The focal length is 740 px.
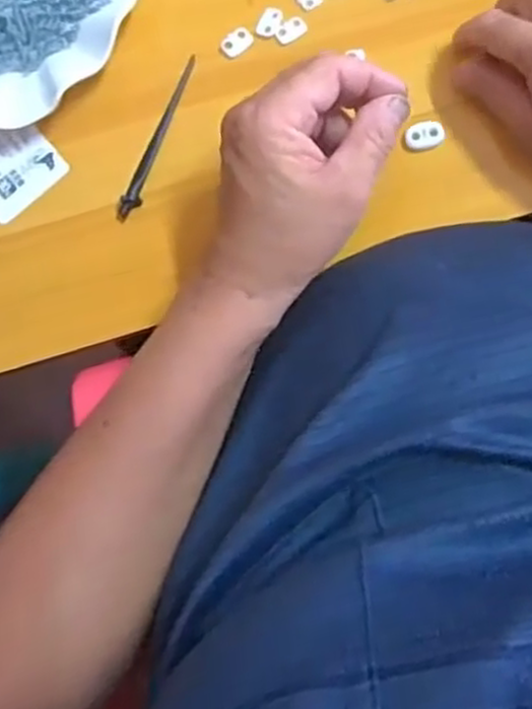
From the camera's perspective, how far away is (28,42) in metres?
0.448

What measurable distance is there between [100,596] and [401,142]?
10.15 inches

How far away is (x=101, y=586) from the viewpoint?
0.361m

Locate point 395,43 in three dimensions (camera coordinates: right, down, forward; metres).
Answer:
(0.074, -0.184, 0.408)

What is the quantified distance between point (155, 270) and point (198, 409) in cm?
10.7

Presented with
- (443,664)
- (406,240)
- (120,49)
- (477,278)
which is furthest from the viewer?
(120,49)

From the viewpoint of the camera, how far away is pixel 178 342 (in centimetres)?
36.7

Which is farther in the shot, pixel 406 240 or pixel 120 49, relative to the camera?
pixel 120 49

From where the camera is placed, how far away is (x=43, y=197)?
1.478 feet

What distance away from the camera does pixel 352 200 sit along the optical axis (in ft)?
1.103

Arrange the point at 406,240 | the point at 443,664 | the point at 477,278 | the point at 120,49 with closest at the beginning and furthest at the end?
the point at 443,664
the point at 477,278
the point at 406,240
the point at 120,49

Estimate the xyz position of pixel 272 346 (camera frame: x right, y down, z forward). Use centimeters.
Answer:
(0.5, -0.7, 37.9)

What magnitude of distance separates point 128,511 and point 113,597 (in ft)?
0.111

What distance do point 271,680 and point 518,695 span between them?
70 millimetres

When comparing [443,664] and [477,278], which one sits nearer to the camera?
[443,664]

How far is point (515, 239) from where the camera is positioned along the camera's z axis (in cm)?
37.1

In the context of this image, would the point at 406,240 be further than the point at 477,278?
Yes

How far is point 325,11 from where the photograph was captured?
416mm

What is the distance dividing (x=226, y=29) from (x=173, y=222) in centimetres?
12.3

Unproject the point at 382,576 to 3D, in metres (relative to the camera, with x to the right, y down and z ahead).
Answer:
(0.039, 0.067, 0.255)

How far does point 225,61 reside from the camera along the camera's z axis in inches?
17.00

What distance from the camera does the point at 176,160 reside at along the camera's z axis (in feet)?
1.428

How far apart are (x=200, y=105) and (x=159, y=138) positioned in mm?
30
